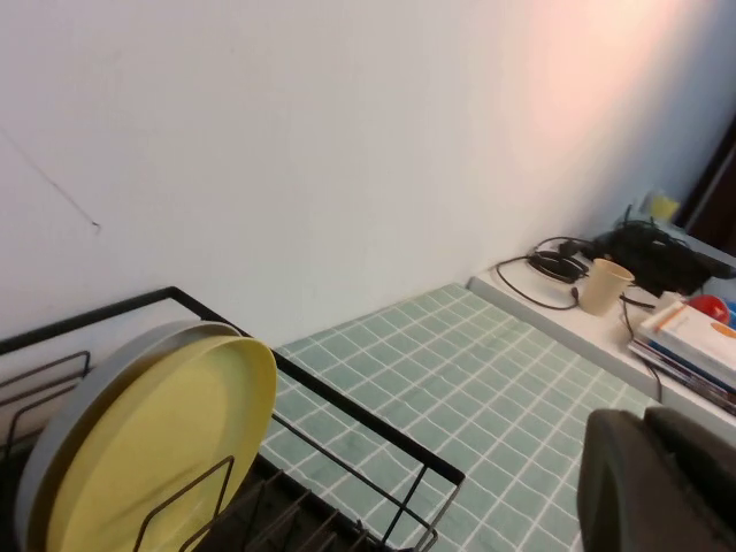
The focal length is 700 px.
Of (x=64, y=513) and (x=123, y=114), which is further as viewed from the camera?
(x=123, y=114)

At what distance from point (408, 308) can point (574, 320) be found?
290 mm

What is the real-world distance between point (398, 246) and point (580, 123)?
45.1 cm

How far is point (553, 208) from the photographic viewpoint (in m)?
1.266

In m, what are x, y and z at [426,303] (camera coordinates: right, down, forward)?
(0.083, 0.031, 1.046)

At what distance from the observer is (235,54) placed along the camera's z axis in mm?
530

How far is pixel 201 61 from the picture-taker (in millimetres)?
508

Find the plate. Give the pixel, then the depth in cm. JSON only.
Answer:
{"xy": [162, 449], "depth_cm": 42.7}

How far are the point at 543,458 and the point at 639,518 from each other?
0.733 meters

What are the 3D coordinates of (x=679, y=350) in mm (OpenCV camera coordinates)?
(444, 98, 1015)

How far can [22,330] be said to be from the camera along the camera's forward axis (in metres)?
0.499

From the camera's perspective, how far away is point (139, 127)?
49.4cm

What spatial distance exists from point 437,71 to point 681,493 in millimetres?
720

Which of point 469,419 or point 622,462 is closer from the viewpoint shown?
point 622,462

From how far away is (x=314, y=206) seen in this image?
709 mm

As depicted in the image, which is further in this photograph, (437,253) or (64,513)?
(437,253)

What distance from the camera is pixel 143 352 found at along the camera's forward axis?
37.6cm

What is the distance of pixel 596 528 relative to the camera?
107 mm

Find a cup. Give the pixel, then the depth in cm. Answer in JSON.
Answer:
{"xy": [603, 284], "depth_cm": 115.1}
